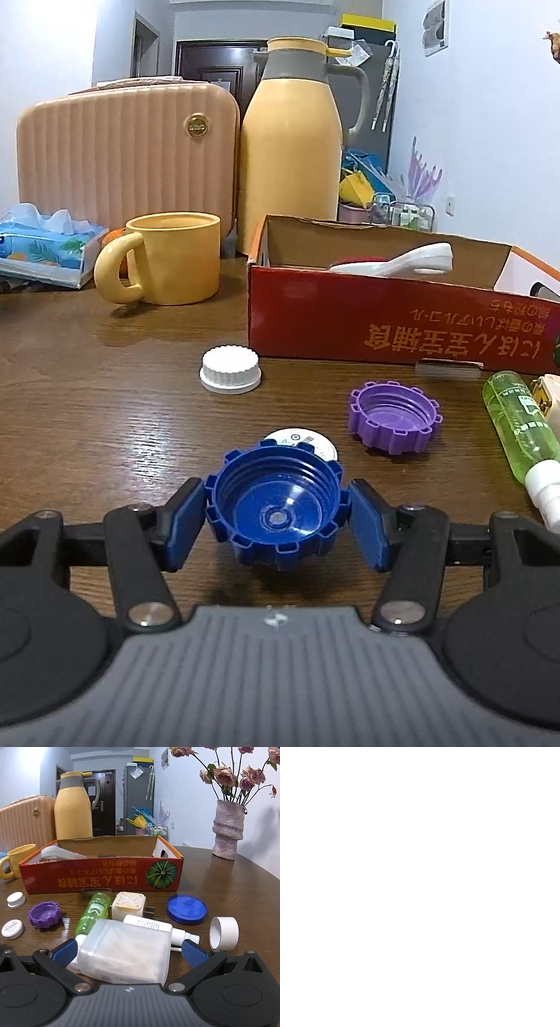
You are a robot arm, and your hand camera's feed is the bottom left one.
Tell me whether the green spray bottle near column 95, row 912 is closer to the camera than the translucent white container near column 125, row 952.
No.
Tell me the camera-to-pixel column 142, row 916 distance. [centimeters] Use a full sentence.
The distance from the camera to pixel column 142, row 916 is 21.3 centimetres.
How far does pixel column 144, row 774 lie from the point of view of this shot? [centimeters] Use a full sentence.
Pixel column 144, row 774 is at a depth of 249.0 centimetres.
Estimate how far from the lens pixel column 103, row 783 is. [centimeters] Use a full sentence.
Measured from the camera, pixel column 103, row 783 is 380.9 centimetres away.
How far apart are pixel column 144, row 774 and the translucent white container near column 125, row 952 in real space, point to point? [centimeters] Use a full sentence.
Pixel column 144, row 774 and the translucent white container near column 125, row 952 sit about 322.1 centimetres from each other.
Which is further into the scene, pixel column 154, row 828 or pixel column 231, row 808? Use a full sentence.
Given pixel column 154, row 828 and pixel column 231, row 808, the farther one from the lens is pixel column 154, row 828.
